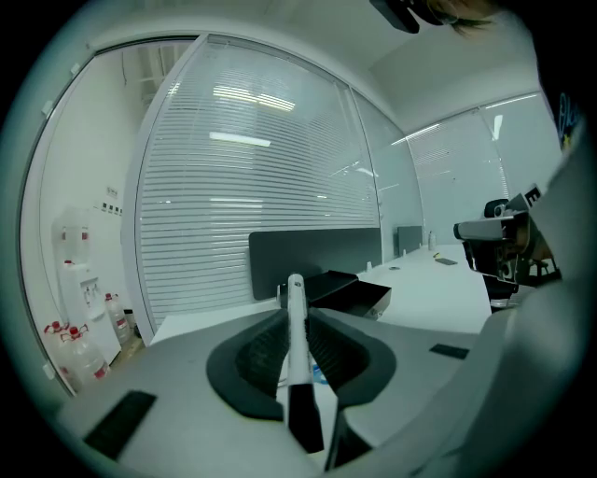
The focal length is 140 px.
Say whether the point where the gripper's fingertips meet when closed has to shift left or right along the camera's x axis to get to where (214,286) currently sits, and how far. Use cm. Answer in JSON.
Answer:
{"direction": "left", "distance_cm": 27.9}

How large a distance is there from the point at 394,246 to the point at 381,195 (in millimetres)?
411

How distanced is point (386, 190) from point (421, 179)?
3.721ft

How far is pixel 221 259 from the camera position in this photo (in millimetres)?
425

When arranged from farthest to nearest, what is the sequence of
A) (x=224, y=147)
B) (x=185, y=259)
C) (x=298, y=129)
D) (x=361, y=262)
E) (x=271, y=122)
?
(x=361, y=262) → (x=298, y=129) → (x=271, y=122) → (x=224, y=147) → (x=185, y=259)

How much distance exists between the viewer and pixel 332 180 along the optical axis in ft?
2.243

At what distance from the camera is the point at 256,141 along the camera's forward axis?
1.631 ft

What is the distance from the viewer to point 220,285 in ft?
1.373

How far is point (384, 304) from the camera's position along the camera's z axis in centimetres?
33.7

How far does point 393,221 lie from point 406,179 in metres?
0.689

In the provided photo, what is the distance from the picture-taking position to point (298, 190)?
582 mm

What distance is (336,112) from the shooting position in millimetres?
755

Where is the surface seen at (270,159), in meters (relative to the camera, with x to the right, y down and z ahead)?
(-0.109, -0.315, 0.523)

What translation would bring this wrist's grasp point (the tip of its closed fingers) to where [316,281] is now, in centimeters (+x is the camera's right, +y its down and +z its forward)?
(5.9, 10.0, 35.7)

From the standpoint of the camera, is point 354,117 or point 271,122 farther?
point 354,117

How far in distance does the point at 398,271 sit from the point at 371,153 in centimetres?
84.8

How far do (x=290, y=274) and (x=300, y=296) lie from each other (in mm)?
385

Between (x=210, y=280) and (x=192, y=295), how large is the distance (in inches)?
3.07

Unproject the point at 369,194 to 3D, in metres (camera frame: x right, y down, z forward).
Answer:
(0.476, -0.276, 0.840)

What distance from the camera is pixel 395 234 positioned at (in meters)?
0.996

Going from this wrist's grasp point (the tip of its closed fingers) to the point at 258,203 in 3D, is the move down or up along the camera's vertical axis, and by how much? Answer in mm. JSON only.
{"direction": "up", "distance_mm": 177}

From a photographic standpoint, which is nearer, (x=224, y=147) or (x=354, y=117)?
(x=224, y=147)

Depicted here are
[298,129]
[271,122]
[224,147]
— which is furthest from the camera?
[298,129]

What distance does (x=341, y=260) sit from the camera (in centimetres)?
63.8

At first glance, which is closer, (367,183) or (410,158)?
(367,183)

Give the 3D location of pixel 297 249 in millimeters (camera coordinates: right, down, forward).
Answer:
(0, 48, 520)

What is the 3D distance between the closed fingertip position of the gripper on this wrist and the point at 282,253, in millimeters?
384
